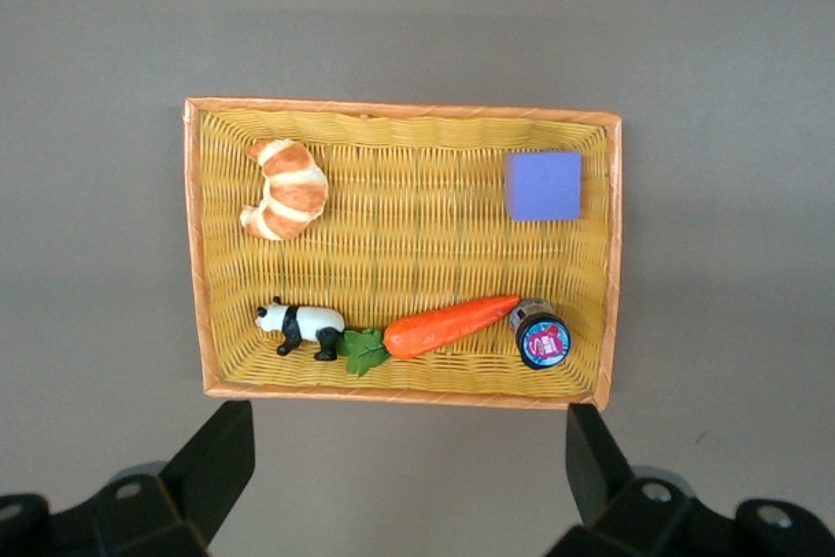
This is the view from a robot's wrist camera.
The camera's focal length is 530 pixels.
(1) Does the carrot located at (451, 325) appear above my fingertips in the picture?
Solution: yes
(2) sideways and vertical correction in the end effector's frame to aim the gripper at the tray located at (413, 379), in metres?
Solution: left by 0.020 m, then down by 0.116 m
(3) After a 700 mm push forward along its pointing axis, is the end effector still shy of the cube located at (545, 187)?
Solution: no
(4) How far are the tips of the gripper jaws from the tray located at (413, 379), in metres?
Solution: ~0.378 m
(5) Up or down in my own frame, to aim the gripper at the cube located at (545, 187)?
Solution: up
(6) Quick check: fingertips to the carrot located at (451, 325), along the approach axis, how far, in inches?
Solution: ~14.4 in
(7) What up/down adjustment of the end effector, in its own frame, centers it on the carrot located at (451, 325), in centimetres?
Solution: down by 6.3 cm
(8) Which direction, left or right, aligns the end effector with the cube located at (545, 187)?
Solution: right
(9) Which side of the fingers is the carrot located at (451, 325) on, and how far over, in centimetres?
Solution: right by 1.8 cm
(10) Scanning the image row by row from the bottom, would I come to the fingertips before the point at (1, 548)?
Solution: no
